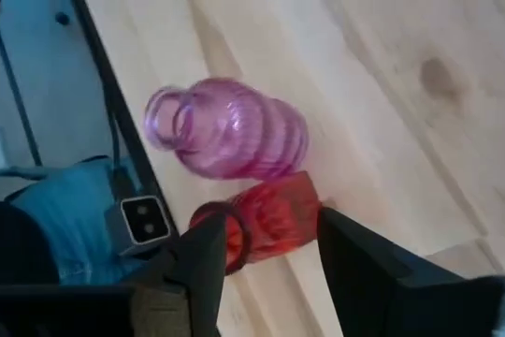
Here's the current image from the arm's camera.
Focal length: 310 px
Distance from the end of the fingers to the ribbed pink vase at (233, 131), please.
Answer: ~6.8 centimeters
